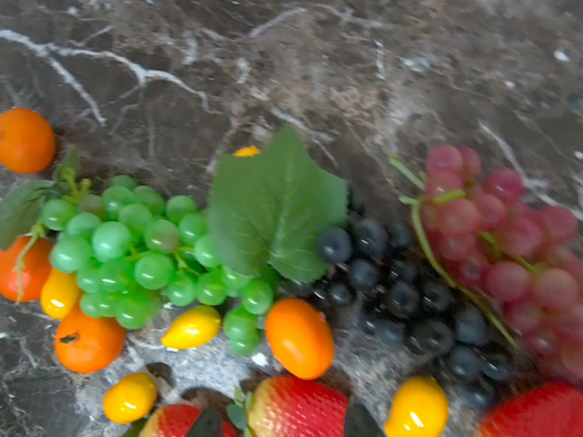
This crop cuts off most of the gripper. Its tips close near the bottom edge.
| the orange at x=21, y=136 sideways distance from gripper (m; use signs: + is right) | -0.19 |
| axial distance tip to the red strawberry at x=533, y=436 (m) | 0.04 |
| the red strawberry at x=533, y=436 L-R distance from jaws (m; use signs: + is right) | +0.12 |
| Image vertical correction to aim the jaws at the red strawberry at x=533, y=436 | down |
| viewer distance to the orange at x=21, y=136 (m) | 0.23 |
